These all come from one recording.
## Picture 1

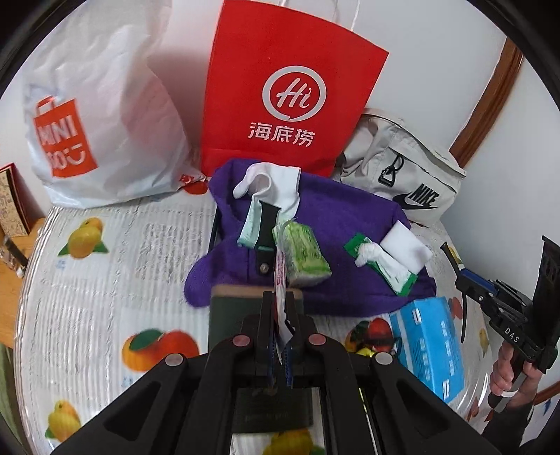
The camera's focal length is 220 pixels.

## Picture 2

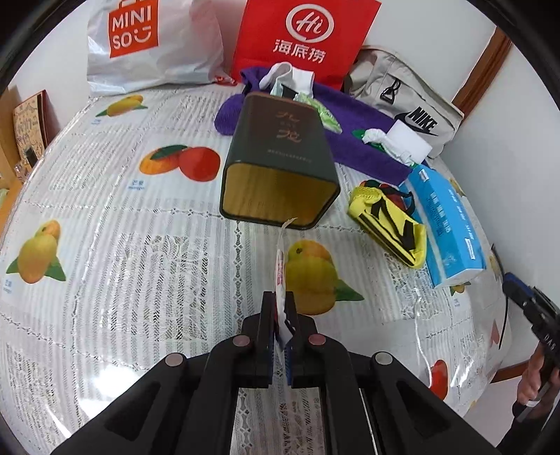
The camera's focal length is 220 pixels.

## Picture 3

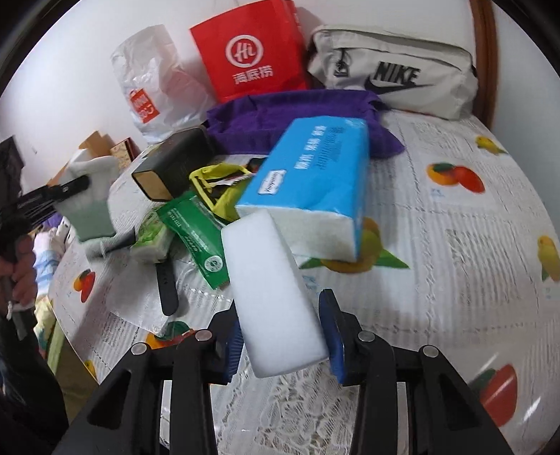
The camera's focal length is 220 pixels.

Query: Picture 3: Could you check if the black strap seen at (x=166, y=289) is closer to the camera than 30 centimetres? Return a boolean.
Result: true
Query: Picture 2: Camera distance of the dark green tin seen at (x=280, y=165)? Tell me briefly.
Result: Around 12.8 centimetres.
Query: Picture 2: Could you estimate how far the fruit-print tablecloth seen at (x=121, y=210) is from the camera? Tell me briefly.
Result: I'd estimate 14.6 centimetres.
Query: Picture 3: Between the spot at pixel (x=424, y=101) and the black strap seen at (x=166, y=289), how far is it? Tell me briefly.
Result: The distance is about 50.4 centimetres.
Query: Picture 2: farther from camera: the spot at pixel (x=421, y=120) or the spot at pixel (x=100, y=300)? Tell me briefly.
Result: I think the spot at pixel (x=421, y=120).
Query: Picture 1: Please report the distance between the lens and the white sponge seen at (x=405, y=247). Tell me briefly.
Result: It's about 29.2 centimetres away.
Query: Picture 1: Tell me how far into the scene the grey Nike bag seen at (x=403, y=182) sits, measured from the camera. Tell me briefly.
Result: 34.0 centimetres from the camera.
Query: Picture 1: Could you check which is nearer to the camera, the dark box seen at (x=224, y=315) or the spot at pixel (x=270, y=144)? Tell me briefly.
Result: Closer: the dark box seen at (x=224, y=315)
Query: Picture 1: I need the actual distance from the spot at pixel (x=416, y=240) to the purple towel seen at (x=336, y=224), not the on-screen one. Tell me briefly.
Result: roughly 13.5 centimetres
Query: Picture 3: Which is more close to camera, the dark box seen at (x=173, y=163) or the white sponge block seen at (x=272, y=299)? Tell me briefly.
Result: Looks like the white sponge block.
